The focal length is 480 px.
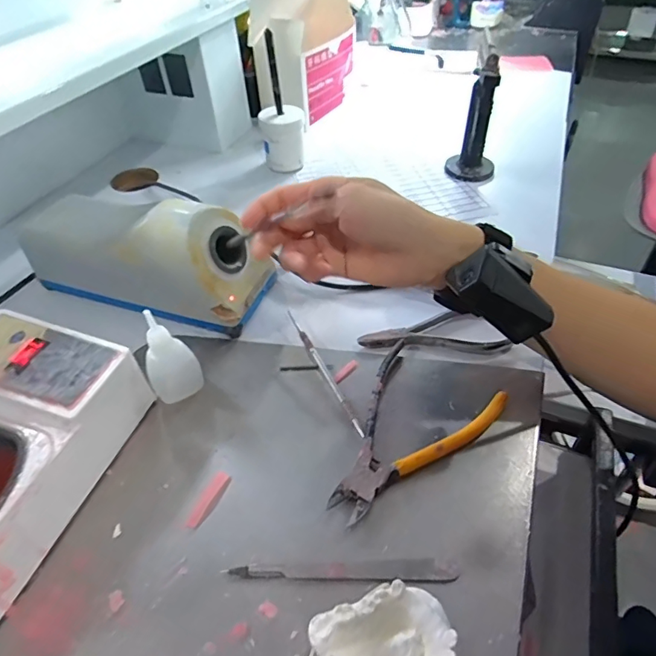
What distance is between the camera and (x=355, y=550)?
290mm

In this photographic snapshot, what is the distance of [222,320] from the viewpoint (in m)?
0.402

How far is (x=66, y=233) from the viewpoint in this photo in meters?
0.428

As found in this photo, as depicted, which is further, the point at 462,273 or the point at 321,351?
the point at 321,351

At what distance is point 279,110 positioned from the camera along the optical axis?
0.586m

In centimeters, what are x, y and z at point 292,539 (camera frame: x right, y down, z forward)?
(-2.1, 12.7, 29.5)

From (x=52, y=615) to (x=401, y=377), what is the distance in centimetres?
26.3

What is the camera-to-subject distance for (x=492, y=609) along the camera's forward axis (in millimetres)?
266

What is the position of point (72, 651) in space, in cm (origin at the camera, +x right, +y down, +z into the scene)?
(-13.4, 17.0, 26.6)

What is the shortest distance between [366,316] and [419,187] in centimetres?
24.1

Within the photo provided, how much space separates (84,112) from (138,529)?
23.06 inches

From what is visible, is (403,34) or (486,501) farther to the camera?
(403,34)

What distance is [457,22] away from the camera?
113.0 cm

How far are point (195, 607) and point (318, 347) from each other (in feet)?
0.662

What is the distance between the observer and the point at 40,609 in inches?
11.07

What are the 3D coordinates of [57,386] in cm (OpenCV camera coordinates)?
(-17.1, 3.6, 31.1)

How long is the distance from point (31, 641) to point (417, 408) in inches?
10.48

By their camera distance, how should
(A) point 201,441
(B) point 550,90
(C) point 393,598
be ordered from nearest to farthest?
(C) point 393,598, (A) point 201,441, (B) point 550,90

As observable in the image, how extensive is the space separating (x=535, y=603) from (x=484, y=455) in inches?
6.72

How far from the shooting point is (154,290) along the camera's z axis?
0.414 metres

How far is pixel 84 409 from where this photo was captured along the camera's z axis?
30.7cm

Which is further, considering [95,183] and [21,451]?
[95,183]

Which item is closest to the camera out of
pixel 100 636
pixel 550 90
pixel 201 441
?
pixel 100 636
